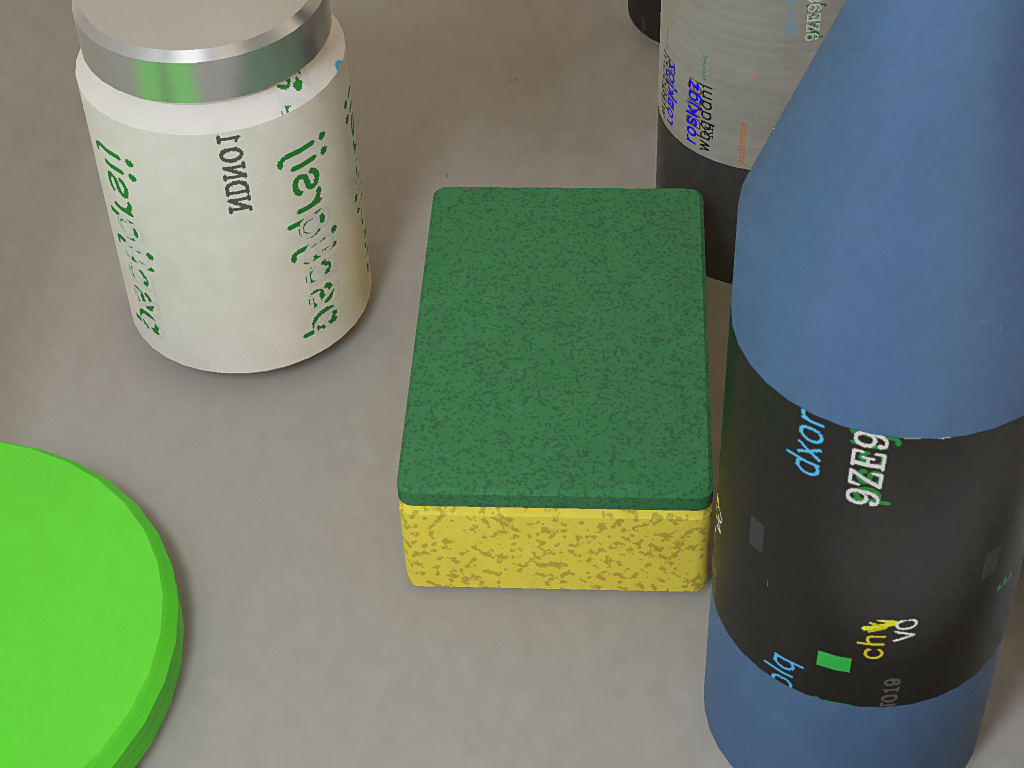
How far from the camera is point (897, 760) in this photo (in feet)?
1.225

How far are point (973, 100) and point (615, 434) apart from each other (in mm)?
161

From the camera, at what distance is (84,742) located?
1.281ft

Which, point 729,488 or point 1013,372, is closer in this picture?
point 1013,372

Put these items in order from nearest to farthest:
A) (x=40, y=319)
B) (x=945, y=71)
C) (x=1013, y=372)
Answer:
(x=945, y=71)
(x=1013, y=372)
(x=40, y=319)

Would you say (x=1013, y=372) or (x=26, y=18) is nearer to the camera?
(x=1013, y=372)

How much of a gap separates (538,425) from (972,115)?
167mm

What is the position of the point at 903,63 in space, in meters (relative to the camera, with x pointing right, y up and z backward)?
(0.058, 0.047, -0.275)

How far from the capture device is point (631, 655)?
0.420m

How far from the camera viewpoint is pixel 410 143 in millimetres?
557

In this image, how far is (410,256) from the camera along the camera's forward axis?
52.0 cm

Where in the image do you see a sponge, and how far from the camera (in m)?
[560, 393], 0.430 m

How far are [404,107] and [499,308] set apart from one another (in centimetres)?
13.9

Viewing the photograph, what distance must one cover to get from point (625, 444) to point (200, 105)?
4.90 inches

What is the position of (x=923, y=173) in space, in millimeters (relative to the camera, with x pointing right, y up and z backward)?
(62, 32, -280)

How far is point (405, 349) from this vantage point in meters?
0.493

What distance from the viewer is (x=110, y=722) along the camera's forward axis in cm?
39.4

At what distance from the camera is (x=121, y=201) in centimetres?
45.3
